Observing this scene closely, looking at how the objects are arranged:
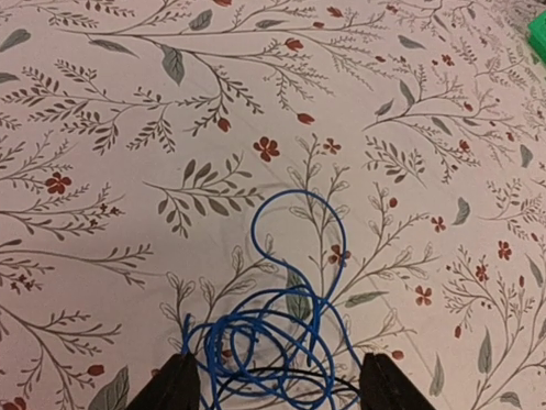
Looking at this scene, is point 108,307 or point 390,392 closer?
point 390,392

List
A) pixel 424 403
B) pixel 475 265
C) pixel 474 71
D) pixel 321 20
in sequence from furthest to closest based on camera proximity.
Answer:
pixel 474 71
pixel 321 20
pixel 475 265
pixel 424 403

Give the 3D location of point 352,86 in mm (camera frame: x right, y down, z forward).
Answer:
(61, -91, 275)

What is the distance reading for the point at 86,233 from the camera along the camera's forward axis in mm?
182

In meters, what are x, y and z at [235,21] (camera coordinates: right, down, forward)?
(-0.030, -0.146, 0.274)

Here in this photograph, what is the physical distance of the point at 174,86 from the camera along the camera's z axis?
0.233m

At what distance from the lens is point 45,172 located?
0.616 feet

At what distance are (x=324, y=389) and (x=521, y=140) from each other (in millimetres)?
312

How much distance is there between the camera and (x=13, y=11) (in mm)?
225

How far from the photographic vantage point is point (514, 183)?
0.287 meters

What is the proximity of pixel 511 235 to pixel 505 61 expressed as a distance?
0.254m

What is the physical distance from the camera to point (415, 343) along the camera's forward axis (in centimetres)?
20.4

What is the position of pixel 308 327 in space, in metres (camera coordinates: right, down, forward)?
(0.018, 0.063, 0.187)

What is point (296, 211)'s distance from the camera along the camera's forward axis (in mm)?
220

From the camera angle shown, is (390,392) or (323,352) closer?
(390,392)

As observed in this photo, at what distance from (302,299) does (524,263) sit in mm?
193

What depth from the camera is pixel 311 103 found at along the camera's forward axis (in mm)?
257

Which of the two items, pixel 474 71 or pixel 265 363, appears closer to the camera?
pixel 265 363

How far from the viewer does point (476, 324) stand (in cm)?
21.9

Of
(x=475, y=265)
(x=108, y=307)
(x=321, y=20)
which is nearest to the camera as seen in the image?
(x=108, y=307)

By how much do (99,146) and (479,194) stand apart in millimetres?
276

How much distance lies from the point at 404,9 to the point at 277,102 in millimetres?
226

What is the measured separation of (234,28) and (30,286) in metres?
0.231
